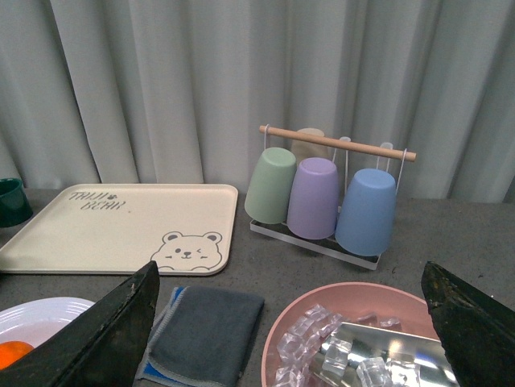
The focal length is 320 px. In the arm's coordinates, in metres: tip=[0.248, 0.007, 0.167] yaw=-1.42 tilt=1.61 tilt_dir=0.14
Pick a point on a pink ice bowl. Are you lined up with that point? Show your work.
Pink ice bowl: pixel (354, 339)
Where the gripper would land, going straight down: below the image
Error right in the image ≈ 0.081 m
Error up in the image ≈ 0.133 m
Image right, in the arm's axes = (cos(yaw), sin(yaw)) = (cos(-1.42), sin(-1.42)) = (0.150, -0.989)
Image up, in the arm's axes = (-sin(yaw), cos(yaw)) = (0.989, 0.150)
Move = error right · image right + error up · image up = 0.081 · (0.150, -0.989) + 0.133 · (0.989, 0.150) = (0.144, -0.060) m
Target = tip + move = (0.248, 0.007) + (0.144, -0.060) = (0.392, -0.053) m
Length of the move = √(0.144² + (-0.060)²) = 0.156 m
Lined up (within 0.02 m)? 0.156 ≥ 0.02, so no
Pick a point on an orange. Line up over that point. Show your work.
Orange: pixel (12, 353)
Where the gripper would land, going straight down: below the image
Error right in the image ≈ -0.273 m
Error up in the image ≈ 0.143 m
Image right, in the arm's axes = (cos(yaw), sin(yaw)) = (cos(-1.42), sin(-1.42)) = (0.150, -0.989)
Image up, in the arm's axes = (-sin(yaw), cos(yaw)) = (0.989, 0.150)
Move = error right · image right + error up · image up = -0.273 · (0.150, -0.989) + 0.143 · (0.989, 0.150) = (0.100, 0.291) m
Target = tip + move = (0.248, 0.007) + (0.100, 0.291) = (0.348, 0.298) m
Length of the move = √(0.100² + 0.291²) = 0.308 m
Lined up to begin with (within 0.02 m)? 0.308 ≥ 0.02, so no
